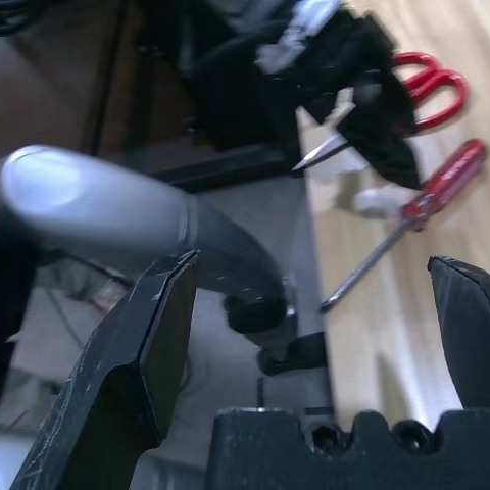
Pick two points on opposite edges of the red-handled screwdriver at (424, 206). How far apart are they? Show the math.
Real size ≈ 17.4 cm
Endpoints: (322, 314), (484, 144)
Apparent size = √((484 − 322)² + (314 − 144)²) = 235 px
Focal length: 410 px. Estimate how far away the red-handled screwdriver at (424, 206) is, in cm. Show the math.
Distance from the camera = focal length × real size ÷ apparent size = 410 × 17.4 ÷ 235 = 30.4 cm
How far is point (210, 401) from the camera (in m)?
0.88
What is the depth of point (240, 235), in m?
0.47
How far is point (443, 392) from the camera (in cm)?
24.4
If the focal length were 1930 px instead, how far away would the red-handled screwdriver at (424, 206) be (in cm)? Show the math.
Distance from the camera = focal length × real size ÷ apparent size = 1930 × 17.4 ÷ 235 = 142.9 cm
